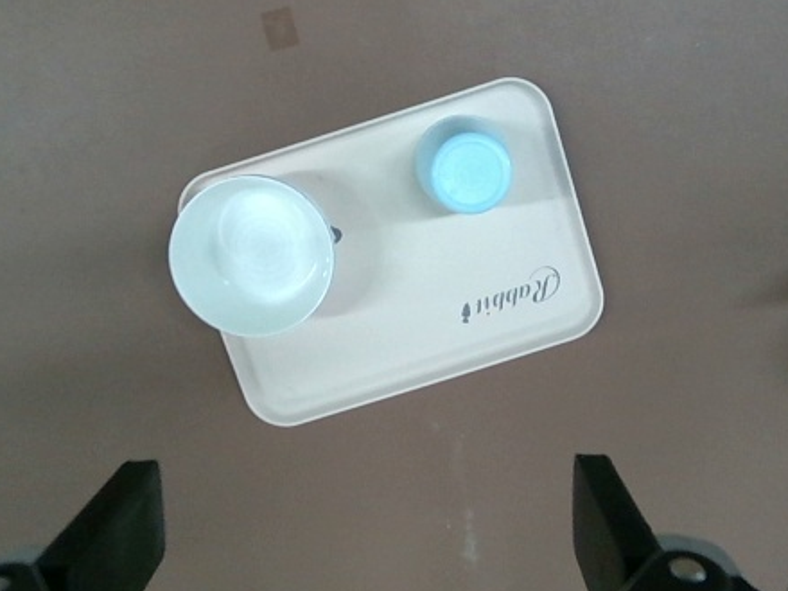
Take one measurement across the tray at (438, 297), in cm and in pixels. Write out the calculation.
Real size ~ 22.1 cm
Opposite edges: (356, 127), (437, 382)
Apparent size = sqrt((437 - 356)**2 + (382 - 127)**2) = 268 px
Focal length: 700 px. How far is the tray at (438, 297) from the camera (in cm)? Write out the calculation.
Depth = focal length * real size / apparent size = 700 * 22.1 / 268 = 57.7 cm
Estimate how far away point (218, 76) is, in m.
0.54
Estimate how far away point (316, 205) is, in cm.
55.9
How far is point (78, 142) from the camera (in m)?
0.55
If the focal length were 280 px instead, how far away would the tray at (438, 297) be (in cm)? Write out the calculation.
Depth = focal length * real size / apparent size = 280 * 22.1 / 268 = 23.1 cm
